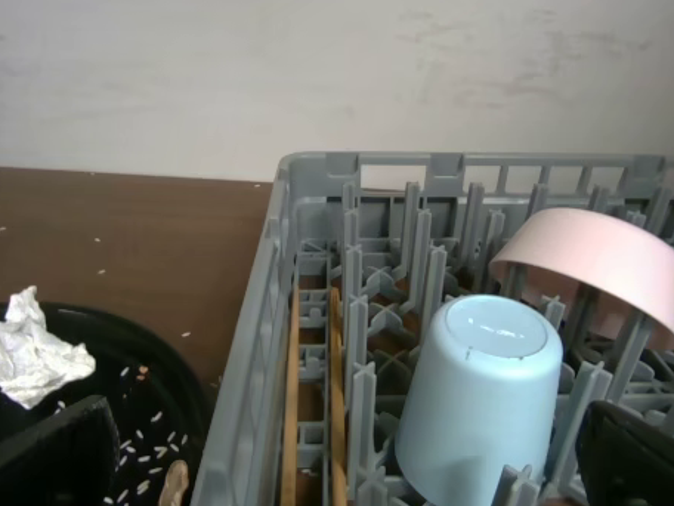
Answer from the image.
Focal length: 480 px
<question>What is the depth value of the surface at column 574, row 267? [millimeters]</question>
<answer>It's 265 millimeters away.</answer>
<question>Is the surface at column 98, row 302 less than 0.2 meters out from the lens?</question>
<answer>Nope</answer>
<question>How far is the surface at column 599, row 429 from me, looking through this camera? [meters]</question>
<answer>Somewhere near 0.087 meters.</answer>
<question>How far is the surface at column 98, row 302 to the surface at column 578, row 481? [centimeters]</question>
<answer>roughly 38.4 centimeters</answer>
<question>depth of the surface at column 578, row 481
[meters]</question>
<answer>It's 0.253 meters away.</answer>
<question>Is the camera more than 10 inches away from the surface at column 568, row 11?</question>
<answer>Yep</answer>
